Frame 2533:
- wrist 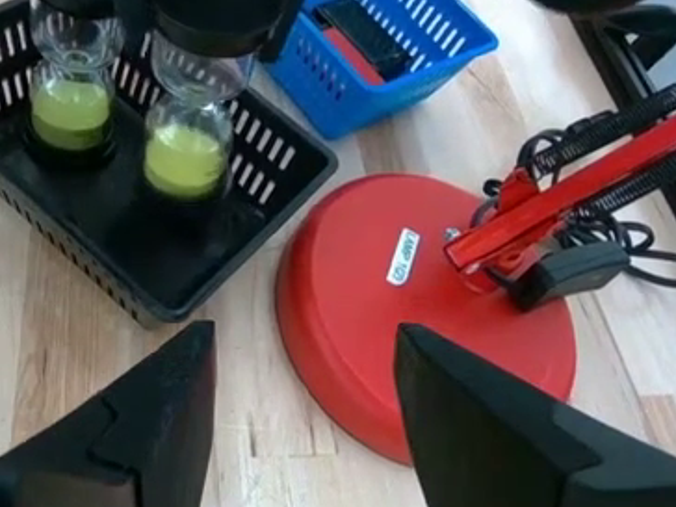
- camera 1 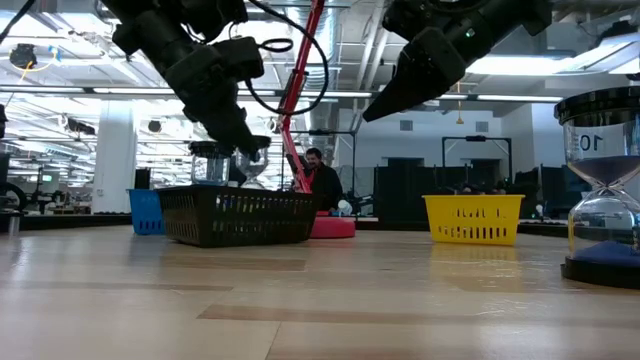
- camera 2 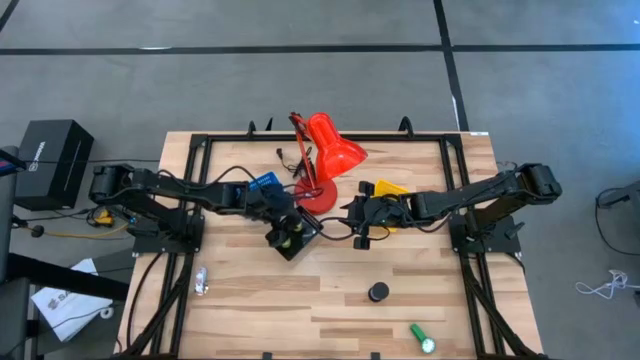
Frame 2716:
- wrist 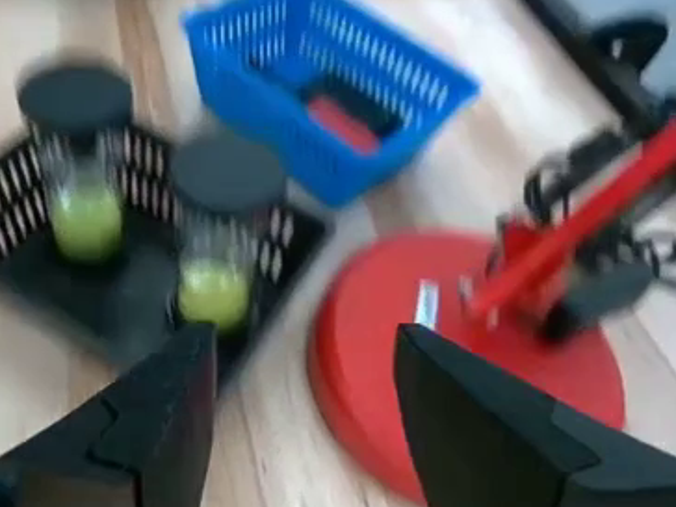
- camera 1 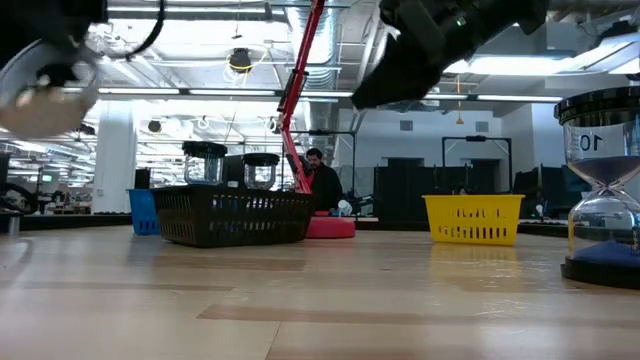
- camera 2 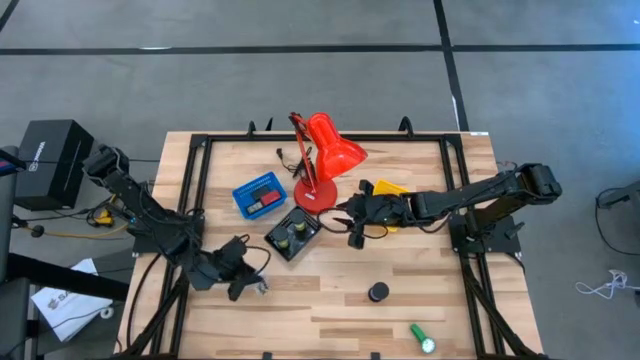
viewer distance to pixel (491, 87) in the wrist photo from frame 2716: 475 mm
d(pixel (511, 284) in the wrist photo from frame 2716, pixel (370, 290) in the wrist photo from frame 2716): 69 mm
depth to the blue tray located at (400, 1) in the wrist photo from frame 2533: 389 mm
